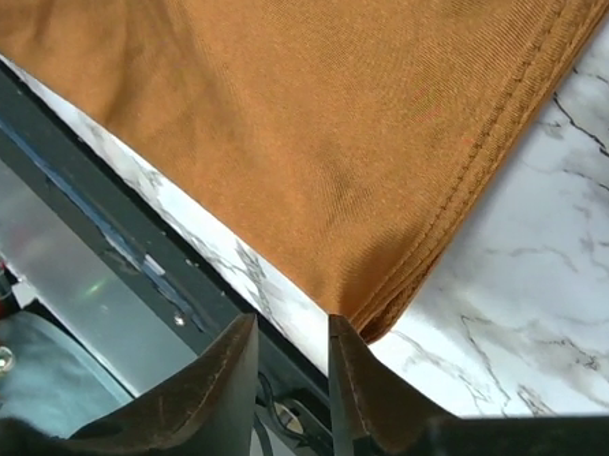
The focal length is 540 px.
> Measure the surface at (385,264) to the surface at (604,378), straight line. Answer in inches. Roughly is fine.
3 inches.
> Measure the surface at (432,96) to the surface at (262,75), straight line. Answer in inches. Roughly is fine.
2 inches.
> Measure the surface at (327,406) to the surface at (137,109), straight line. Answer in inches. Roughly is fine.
7 inches.
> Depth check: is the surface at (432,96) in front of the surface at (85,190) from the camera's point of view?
Yes.
